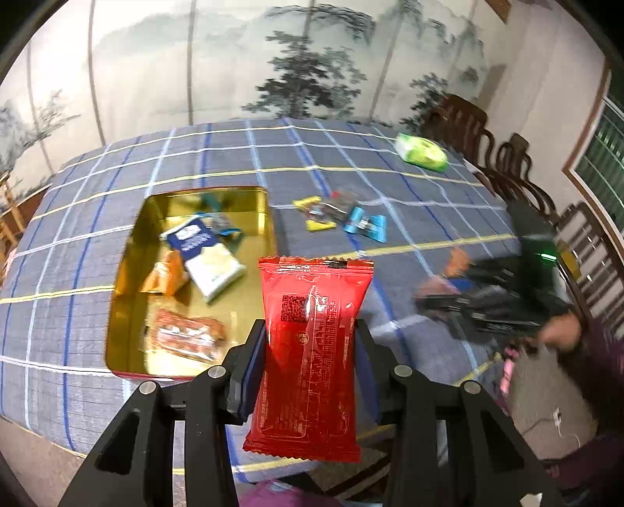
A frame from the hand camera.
3D distance between the green pack at [421, 152] and pixel [494, 184]	155.9 centimetres
gold tin position in the image	[129, 273]
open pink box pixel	can't see any open pink box
distant one of pixel [347, 140], pixel [296, 85]	pixel [296, 85]
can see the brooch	no
sensor-to-red snack packet distance	10.7 centimetres
depth at pixel [462, 222]	44.4 centimetres
